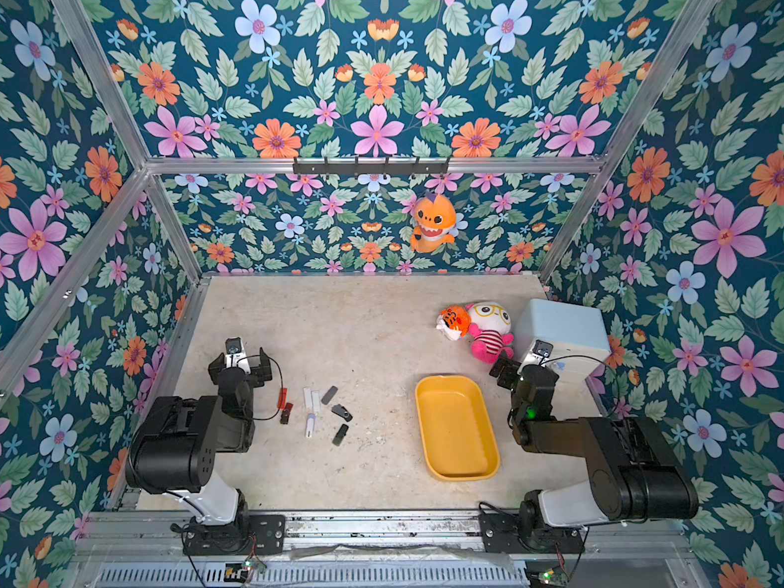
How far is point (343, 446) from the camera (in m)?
0.872
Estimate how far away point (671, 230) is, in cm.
78.2
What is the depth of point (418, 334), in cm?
108.0
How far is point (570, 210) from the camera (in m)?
1.070
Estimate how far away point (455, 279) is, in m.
1.222
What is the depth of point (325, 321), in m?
1.108
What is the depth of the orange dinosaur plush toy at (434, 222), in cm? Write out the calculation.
Edges: (413, 222), (456, 222)
Real size ≈ 11.4 cm
Size in the image = 456 - 413 = 43 px
Focal length ≈ 360 px
Distance = focal length · real size / size in the image = 360 · 11.4 / 43 = 95.4 cm
